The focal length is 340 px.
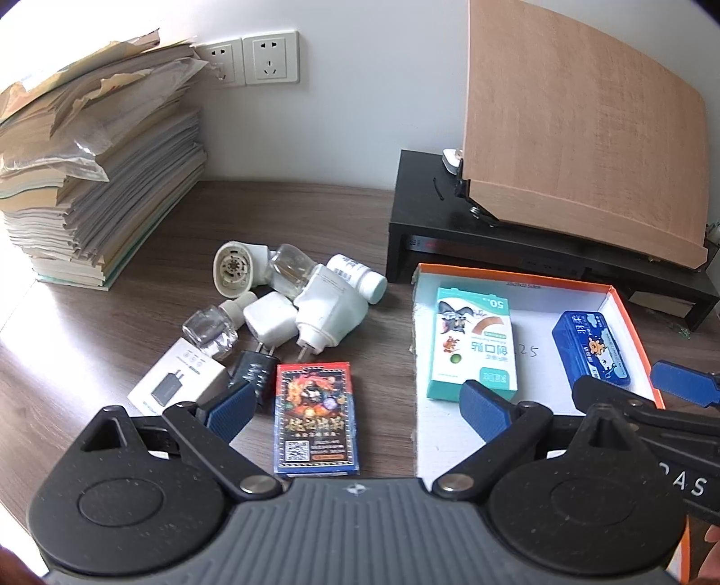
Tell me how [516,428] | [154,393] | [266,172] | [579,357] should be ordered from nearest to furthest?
[516,428], [154,393], [579,357], [266,172]

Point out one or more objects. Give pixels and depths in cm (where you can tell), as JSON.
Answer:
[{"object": "red-and-blue card pack", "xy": [315, 423], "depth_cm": 23.2}, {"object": "teal bandage box", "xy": [475, 342], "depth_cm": 26.4}, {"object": "glass bottle", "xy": [209, 331]}, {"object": "blue tin", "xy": [592, 349], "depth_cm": 25.7}, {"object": "black plug", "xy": [252, 369], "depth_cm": 25.8}, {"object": "pill bottle", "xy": [358, 277]}]

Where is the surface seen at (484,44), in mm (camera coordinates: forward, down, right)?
(253, -276, 132)

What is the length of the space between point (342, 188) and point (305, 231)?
0.12 meters

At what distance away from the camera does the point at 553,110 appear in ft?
0.87

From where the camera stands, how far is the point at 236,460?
68mm

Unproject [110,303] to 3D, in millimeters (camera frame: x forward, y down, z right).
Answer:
(327, -6, -301)

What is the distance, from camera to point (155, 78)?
0.29m

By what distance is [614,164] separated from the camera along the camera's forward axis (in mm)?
272

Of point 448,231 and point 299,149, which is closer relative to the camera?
point 448,231

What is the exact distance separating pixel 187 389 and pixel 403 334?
19.8 centimetres

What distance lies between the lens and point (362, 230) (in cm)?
42.2

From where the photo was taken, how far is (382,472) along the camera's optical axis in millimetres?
226

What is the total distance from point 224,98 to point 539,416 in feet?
1.84

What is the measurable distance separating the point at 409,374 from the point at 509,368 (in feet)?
0.28

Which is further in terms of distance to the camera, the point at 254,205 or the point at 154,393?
the point at 254,205

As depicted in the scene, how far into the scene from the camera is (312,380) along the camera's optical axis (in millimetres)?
256

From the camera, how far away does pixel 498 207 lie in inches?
11.57
